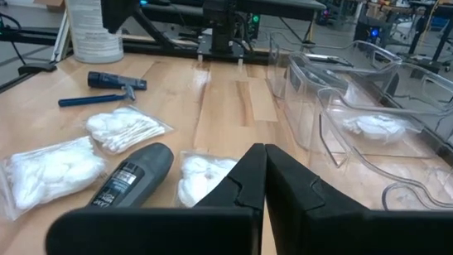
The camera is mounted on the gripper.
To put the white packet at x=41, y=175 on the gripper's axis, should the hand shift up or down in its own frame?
Down.
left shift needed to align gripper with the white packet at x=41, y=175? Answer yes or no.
Yes.
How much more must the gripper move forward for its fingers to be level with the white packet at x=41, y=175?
12.6 cm.
